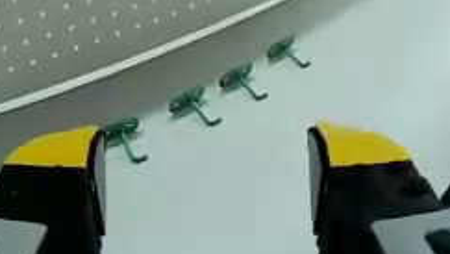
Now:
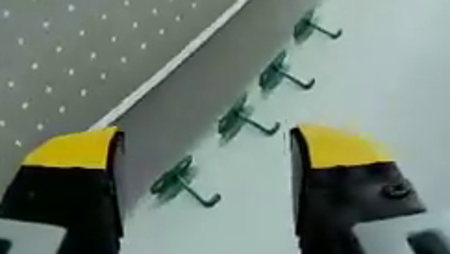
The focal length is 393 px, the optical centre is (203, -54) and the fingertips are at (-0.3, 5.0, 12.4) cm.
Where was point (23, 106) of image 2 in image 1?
[24, 42]
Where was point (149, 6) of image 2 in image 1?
out of view
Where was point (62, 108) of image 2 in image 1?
[54, 54]
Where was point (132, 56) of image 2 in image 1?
[125, 32]
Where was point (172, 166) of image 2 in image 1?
[118, 121]
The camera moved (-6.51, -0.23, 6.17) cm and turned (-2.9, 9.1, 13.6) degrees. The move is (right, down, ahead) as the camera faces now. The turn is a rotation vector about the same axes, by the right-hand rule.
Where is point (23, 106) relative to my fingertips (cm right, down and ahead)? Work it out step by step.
In image 1: (24, 42)
Lens distortion: too large to triangulate
Depth ≈ 27.9 cm
Right of the camera ≈ -14.8 cm
Down from the camera ≈ 13.1 cm
From the fingertips = (right, down, depth) − fingertips = (-14.8, 13.1, 27.9) − (-0.3, 5.0, 12.4) = (-14.5, 8.1, 15.5) cm
If I closed now, would that point be between the fingertips? no
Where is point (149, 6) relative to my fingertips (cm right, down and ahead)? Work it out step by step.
In image 1: out of view, so can't triangulate
Depth ≈ 37.2 cm
Right of the camera = (x − centre x) × depth / focal length = (149 − 203) × 37.2 / 393 = -5.1 cm
Down from the camera = (y − centre y) × depth / focal length = (6 − (-54)) × 37.2 / 393 = 5.7 cm
From the fingertips = (right, down, depth) − fingertips = (-5.1, 5.7, 37.2) − (-0.3, 5.0, 12.4) = (-4.8, 0.7, 24.8) cm
If I closed now, would that point be between the fingertips? no
